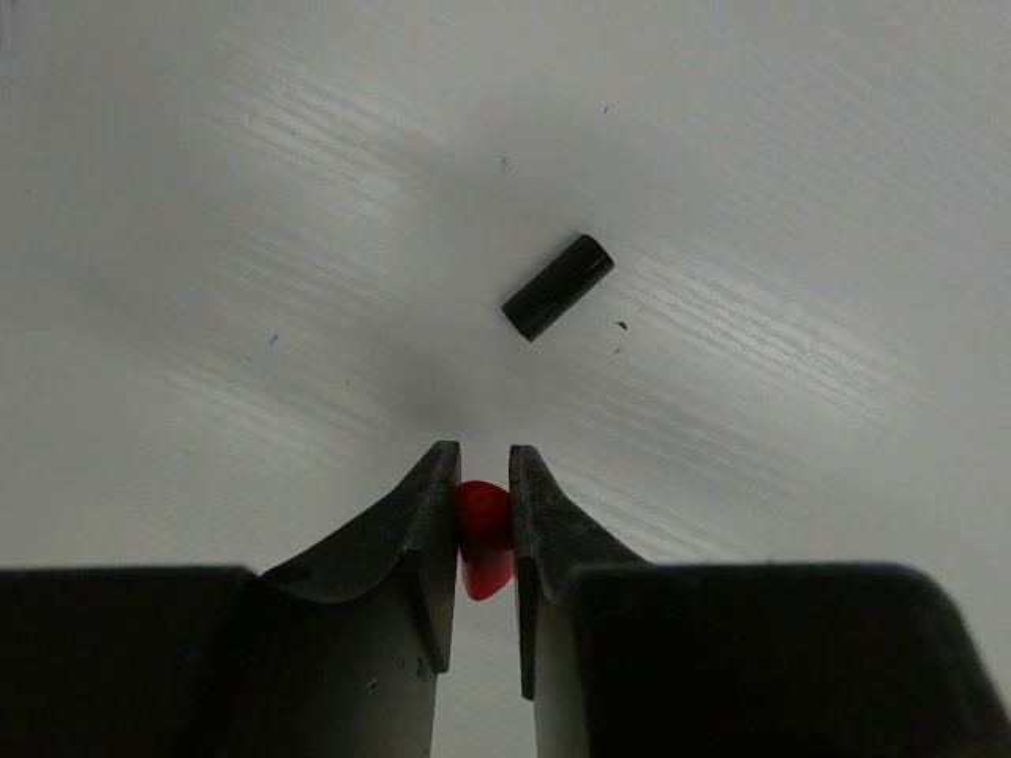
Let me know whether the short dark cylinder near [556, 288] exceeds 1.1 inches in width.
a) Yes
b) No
b) No
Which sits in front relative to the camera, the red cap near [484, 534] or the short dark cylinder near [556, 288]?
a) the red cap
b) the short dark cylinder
a) the red cap
